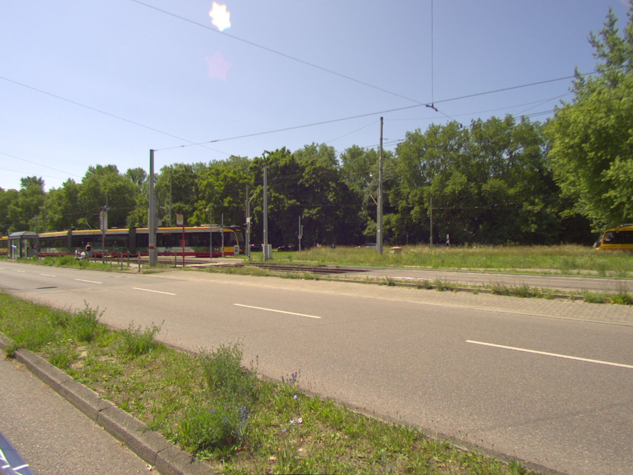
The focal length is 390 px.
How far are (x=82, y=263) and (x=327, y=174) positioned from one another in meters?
41.7

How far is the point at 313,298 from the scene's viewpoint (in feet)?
38.4

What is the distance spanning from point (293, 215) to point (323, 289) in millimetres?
46375

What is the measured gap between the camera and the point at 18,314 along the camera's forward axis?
7940mm

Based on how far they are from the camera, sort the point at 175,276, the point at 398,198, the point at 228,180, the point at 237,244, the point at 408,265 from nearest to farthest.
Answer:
the point at 175,276, the point at 408,265, the point at 237,244, the point at 228,180, the point at 398,198

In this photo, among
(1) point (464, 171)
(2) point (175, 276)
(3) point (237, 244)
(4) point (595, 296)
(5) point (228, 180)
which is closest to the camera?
(4) point (595, 296)

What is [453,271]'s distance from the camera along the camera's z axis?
19.5m

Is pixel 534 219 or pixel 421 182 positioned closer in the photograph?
pixel 534 219

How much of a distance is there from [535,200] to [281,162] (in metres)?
42.5

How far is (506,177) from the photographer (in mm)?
75011

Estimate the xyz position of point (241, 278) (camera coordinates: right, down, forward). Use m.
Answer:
(-3.45, 1.83, 18.12)

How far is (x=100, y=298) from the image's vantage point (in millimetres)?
11348

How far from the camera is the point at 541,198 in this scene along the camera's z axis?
66.4m

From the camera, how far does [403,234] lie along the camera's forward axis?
247ft

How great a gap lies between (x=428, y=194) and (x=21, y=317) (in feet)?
221

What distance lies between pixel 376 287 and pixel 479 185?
63.3m

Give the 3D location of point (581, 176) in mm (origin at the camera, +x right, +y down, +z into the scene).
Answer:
(23077, -5168, 35324)

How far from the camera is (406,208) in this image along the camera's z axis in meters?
75.4

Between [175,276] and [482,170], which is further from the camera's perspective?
[482,170]

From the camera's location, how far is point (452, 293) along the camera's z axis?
12.0 m

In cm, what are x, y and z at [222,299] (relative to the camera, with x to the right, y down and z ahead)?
(-278, 176, 1155)

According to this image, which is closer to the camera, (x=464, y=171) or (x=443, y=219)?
(x=464, y=171)

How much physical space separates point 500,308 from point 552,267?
42.8 ft
